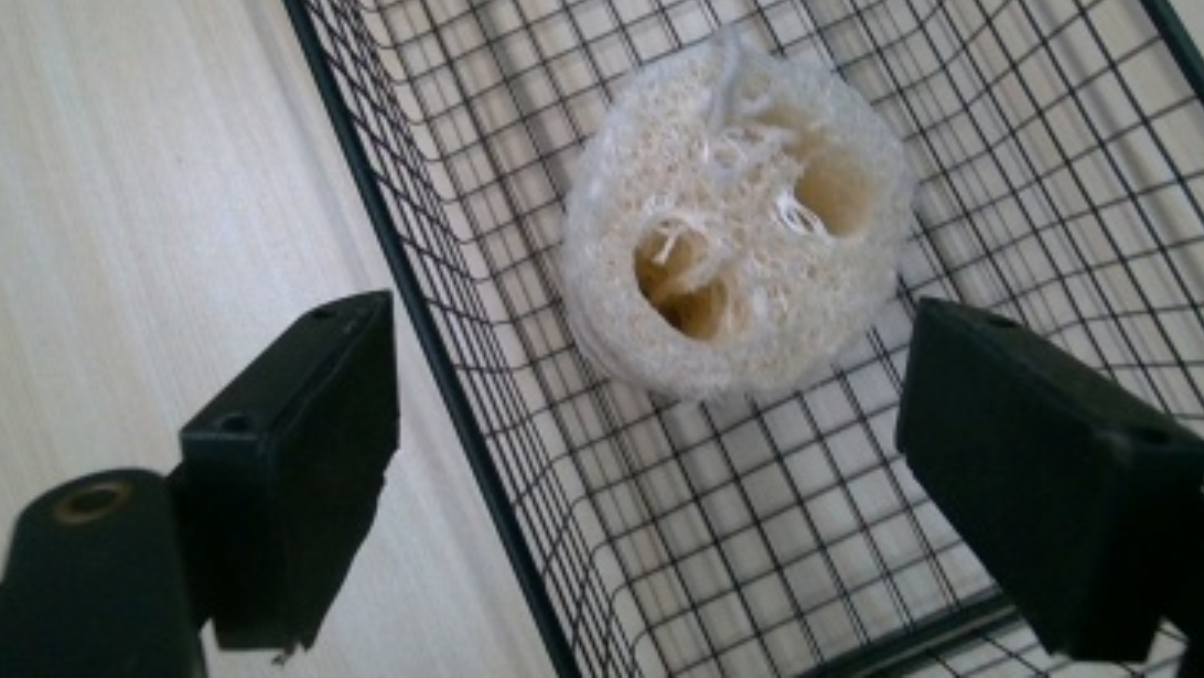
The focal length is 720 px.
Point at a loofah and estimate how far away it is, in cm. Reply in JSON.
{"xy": [739, 239], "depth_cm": 12.6}
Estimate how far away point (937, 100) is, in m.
0.206
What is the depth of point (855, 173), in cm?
12.4
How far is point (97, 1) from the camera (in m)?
0.227
